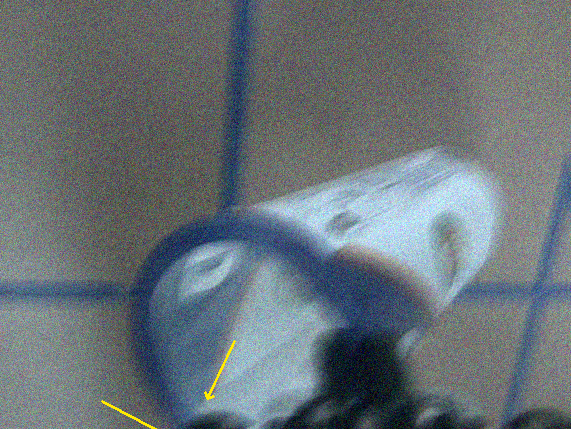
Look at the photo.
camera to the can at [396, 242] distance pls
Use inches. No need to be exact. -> 7 inches
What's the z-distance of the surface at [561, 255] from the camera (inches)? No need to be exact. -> 17 inches
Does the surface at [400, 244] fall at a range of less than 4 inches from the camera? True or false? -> false
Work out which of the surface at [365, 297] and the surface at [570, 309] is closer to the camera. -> the surface at [365, 297]
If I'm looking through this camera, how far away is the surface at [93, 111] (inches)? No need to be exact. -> 13 inches
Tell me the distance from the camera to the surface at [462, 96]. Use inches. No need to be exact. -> 15 inches
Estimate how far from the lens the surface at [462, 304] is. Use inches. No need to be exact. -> 16 inches
